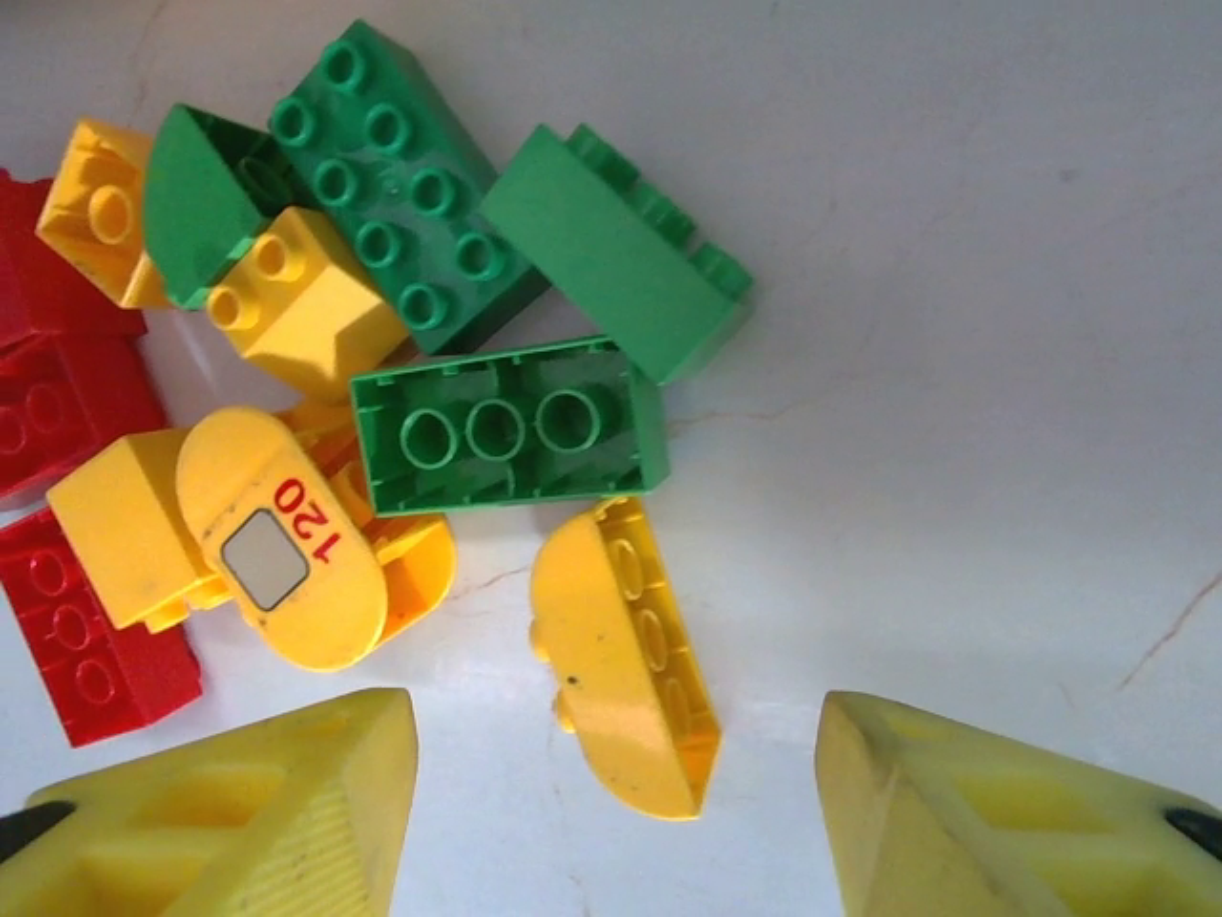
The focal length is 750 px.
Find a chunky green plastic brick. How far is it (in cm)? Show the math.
Position in the image: (558, 421)
Endpoints: (362, 446), (662, 409)
Size in the image = sqrt((662 - 362)**2 + (446 - 409)**2) = 302 px
Actual size ~ 6.5 cm
Depth = focal length * actual size / size in the image = 750 * 6.5 / 302 = 16.1 cm
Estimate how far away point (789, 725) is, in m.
0.168
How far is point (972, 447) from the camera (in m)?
0.148
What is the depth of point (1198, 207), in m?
0.131
